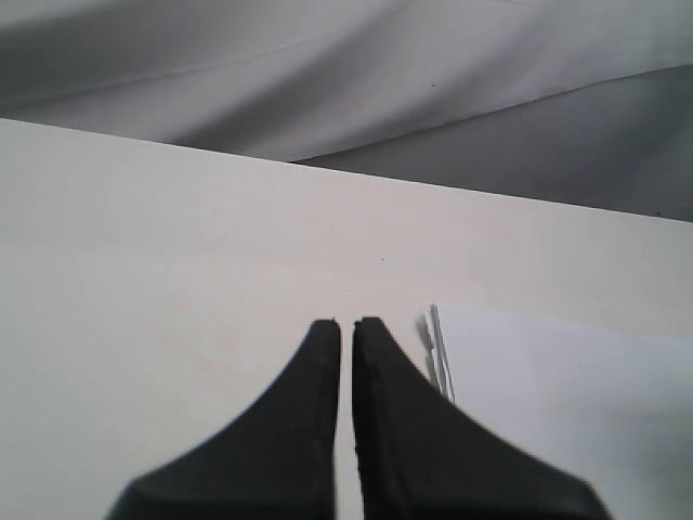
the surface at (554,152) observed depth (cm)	104
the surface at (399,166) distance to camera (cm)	103
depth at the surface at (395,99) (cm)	95
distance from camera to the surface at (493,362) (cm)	42
